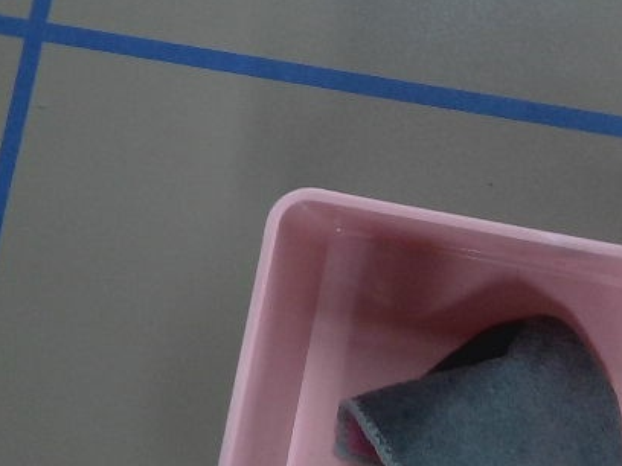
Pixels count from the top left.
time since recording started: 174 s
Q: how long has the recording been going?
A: 174 seconds
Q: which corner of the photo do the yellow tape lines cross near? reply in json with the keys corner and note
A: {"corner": "top left", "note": "the tape lines are blue, not yellow"}
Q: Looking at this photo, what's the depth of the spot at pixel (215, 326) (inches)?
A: 14.0
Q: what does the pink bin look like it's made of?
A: it looks like it's made of smooth, shiny plastic.
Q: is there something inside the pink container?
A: yes, there is
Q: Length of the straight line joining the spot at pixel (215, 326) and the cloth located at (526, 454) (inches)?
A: 6.2
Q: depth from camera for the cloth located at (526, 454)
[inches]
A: 11.1
